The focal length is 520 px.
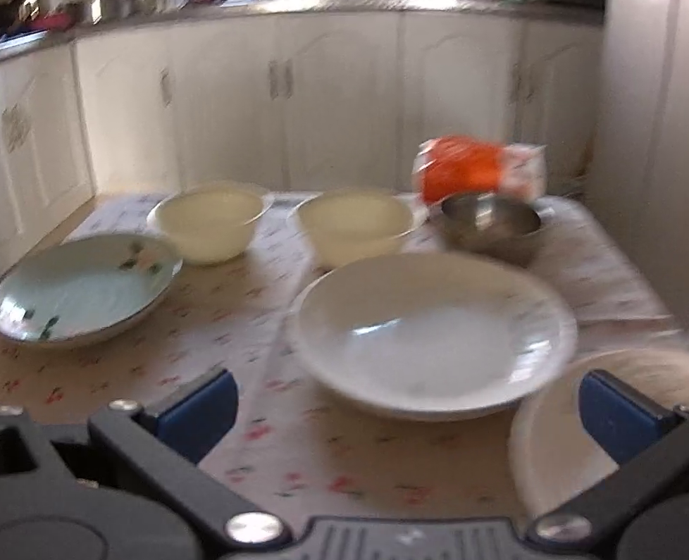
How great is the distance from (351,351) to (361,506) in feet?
0.35

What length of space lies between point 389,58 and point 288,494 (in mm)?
1433

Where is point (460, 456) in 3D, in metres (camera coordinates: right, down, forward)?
(0.059, 0.093, 0.262)

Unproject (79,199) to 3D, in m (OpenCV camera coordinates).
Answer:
(-0.954, -0.270, 1.712)

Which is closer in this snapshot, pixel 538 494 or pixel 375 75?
pixel 538 494

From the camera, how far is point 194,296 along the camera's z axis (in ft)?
1.32

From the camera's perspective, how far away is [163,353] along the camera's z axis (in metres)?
0.34

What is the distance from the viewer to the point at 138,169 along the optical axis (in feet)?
5.60

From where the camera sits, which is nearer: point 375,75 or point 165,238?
point 165,238

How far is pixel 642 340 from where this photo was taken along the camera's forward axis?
317mm

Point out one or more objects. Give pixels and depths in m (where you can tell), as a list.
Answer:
- steel bowl [489,222]
- white plate [434,334]: 0.337 m
- pale green floral plate [85,289]: 0.404 m
- orange packet [461,174]: 0.480 m
- table [245,378]

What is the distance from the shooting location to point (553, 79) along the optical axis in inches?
56.12

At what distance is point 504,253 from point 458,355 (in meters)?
0.12

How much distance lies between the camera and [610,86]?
1029 millimetres

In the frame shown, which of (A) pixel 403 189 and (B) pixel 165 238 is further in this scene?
(A) pixel 403 189

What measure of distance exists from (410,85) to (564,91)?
1.562ft

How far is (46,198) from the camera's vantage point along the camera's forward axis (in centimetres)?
151.6

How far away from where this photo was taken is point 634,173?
92.6 centimetres
